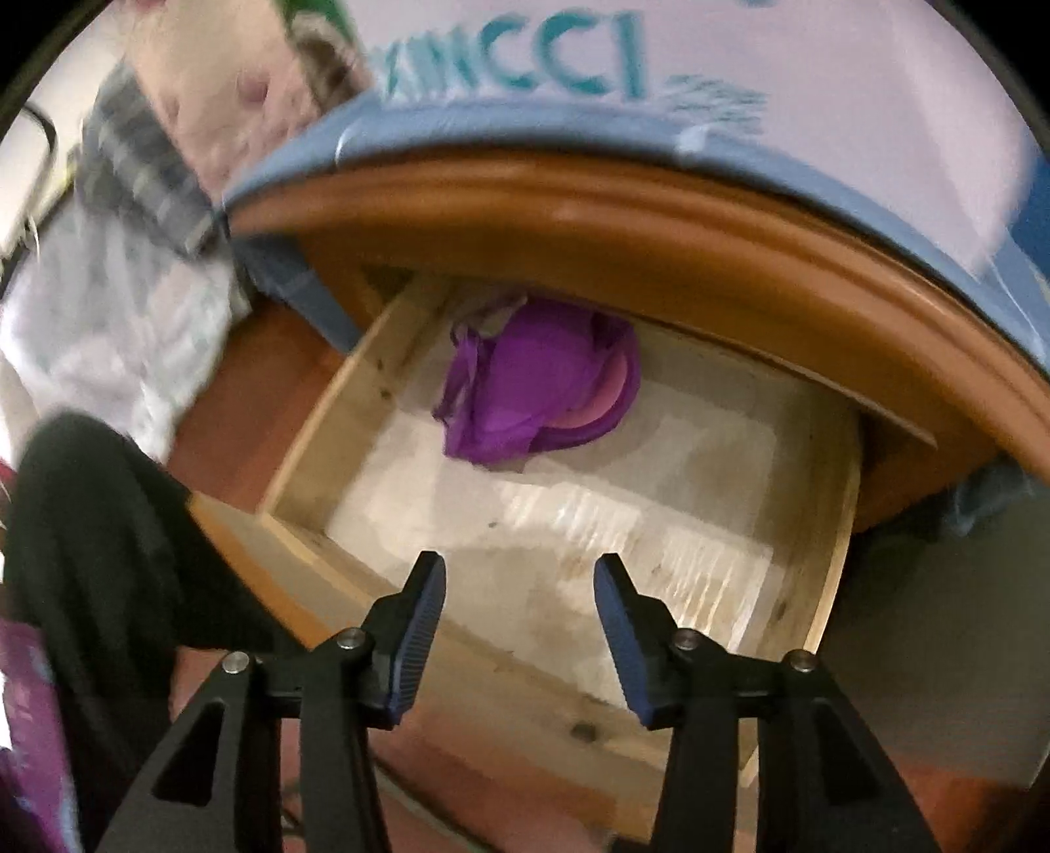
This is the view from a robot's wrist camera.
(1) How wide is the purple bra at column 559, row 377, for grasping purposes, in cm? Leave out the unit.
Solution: 10
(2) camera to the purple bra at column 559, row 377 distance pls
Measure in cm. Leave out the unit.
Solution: 24
